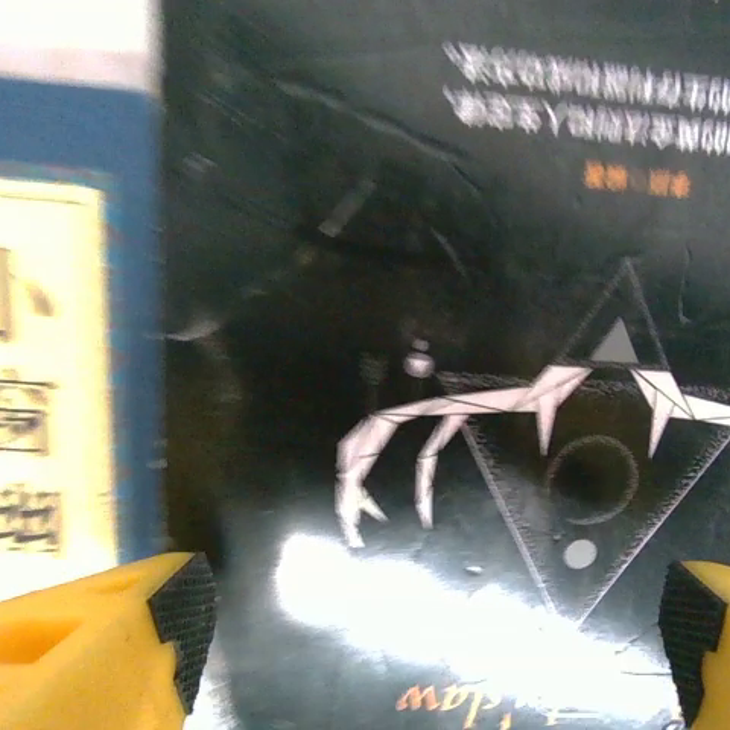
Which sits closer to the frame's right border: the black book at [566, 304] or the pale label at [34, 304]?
The black book.
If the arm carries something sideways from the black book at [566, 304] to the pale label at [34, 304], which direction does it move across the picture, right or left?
Left.
